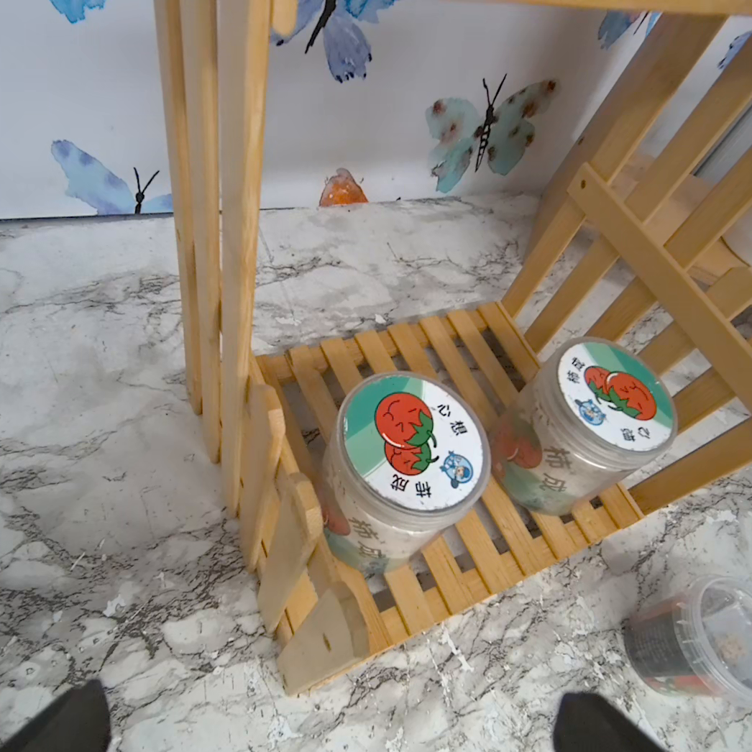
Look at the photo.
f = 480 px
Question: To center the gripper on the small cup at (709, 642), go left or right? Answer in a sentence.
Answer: To bring the tool in line with the small cup at (709, 642), nudge it right.

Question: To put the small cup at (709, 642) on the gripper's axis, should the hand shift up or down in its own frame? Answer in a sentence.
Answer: To aim directly at the small cup at (709, 642), the end effector must shift, in its own frame, down.

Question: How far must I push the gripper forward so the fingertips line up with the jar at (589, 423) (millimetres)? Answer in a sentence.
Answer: Moving straight along its axis, the tool tip reaches the level of the jar at (589, 423) after 187 millimetres.

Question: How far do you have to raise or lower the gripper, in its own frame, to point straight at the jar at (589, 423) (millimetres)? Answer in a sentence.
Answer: The up/down offset of the jar at (589, 423) from the tool axis, in the end effector's frame, is 29 millimetres down.

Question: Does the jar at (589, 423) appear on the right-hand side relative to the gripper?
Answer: Yes.

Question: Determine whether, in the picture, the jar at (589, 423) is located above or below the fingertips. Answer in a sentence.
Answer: In the picture, the jar at (589, 423) is above the fingertips.

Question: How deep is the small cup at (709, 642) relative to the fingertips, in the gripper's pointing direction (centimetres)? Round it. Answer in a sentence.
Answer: Along the gripper's pointing direction, the small cup at (709, 642) lies ahead of the fingertips by 14 centimetres.

